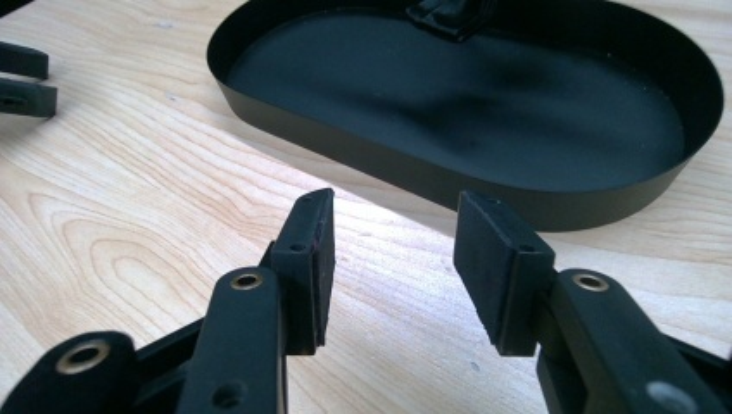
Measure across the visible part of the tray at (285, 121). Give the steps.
Physical size ~ 24.9 cm
Edge pixels: (237, 115), (720, 115)
Size in the image = 720 - 237 = 483 px
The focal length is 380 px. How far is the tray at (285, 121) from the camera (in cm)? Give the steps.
Depth = focal length * physical size / size in the image = 380 * 24.9 / 483 = 19.6 cm
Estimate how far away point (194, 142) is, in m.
0.243
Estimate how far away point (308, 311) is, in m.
0.076
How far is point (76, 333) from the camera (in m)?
0.172
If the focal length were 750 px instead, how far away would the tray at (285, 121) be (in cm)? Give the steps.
Depth = focal length * physical size / size in the image = 750 * 24.9 / 483 = 38.7 cm
